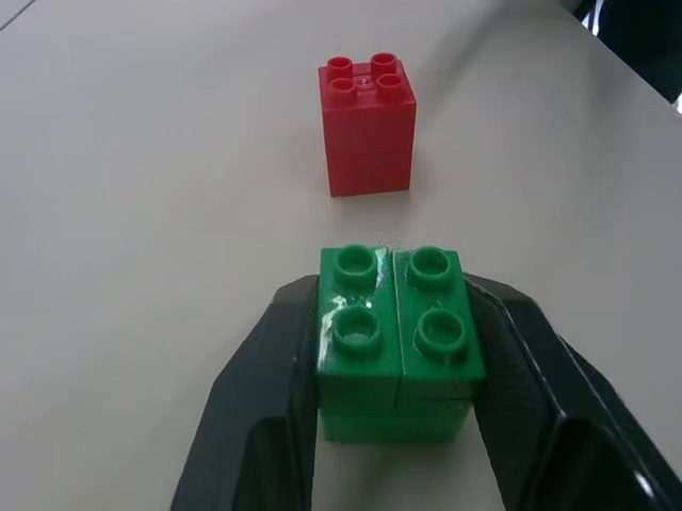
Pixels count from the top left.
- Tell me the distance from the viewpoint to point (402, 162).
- 15.4 centimetres
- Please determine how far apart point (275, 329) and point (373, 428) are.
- 3.7 centimetres
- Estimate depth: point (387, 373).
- 7.4 centimetres
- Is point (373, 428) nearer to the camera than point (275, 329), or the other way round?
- Point (275, 329)
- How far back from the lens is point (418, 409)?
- 8.4 centimetres
